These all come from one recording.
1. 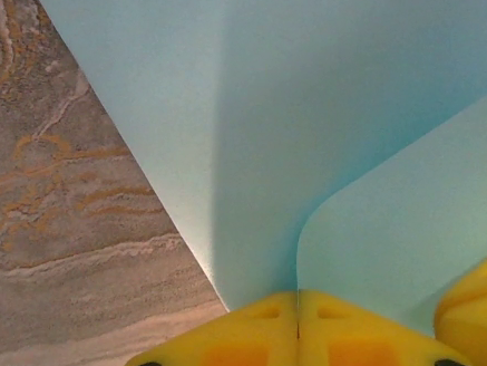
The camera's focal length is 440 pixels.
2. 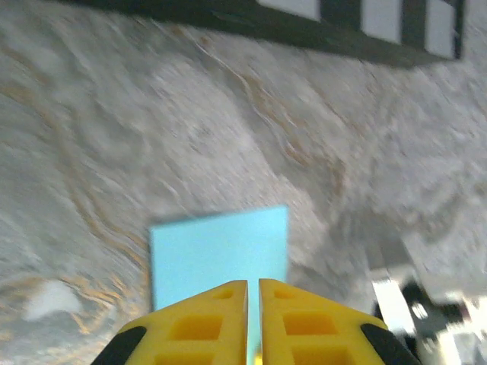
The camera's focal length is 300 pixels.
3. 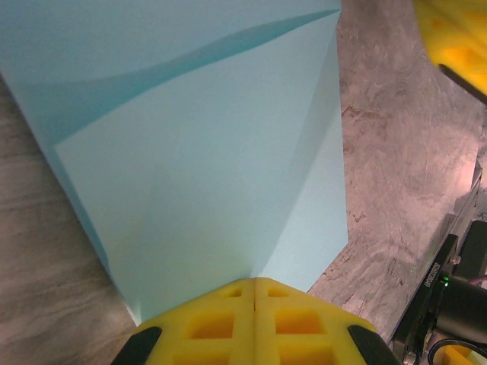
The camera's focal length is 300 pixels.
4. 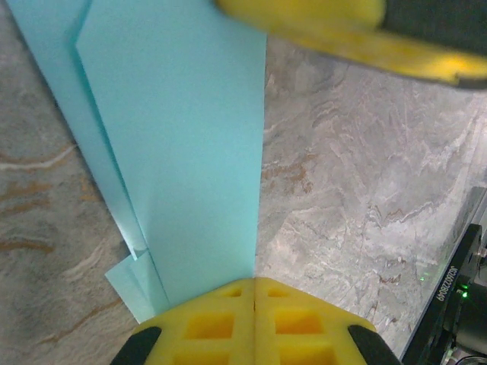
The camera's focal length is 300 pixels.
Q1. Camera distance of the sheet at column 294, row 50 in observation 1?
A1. 3.6 inches, roughly.

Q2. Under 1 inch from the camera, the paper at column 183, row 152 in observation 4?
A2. no

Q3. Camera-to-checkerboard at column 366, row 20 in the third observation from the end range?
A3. Somewhere near 7.0 inches.

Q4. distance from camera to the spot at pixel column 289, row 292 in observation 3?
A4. Somewhere near 3.1 inches.

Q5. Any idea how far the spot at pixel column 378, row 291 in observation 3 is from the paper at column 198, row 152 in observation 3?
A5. Just about 7.2 inches.

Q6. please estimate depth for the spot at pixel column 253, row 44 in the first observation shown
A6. Roughly 3.6 inches from the viewpoint.

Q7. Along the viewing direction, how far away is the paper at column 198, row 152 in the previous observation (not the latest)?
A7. It's 2.8 inches away.

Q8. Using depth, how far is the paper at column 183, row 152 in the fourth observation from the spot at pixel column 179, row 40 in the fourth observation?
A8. That's roughly 1.0 inches.

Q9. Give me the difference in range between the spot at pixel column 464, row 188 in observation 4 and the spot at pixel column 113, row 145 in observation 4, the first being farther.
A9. That's about 8.6 inches.

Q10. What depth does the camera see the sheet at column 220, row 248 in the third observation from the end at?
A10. The depth is 7.2 inches.

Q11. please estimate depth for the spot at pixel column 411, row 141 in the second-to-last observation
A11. The spot at pixel column 411, row 141 in the second-to-last observation sits about 7.6 inches away.

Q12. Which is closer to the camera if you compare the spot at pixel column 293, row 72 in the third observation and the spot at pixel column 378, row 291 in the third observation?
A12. The spot at pixel column 293, row 72 in the third observation is nearer.

